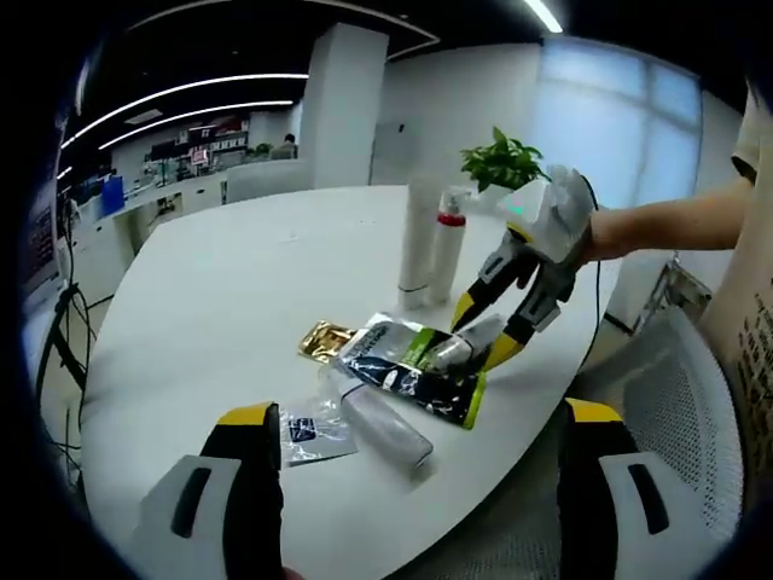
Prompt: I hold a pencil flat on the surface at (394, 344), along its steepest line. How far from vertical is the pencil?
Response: About 89 degrees

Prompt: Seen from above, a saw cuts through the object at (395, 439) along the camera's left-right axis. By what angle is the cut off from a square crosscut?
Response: About 42 degrees

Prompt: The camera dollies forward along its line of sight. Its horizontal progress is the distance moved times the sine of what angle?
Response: About 58 degrees

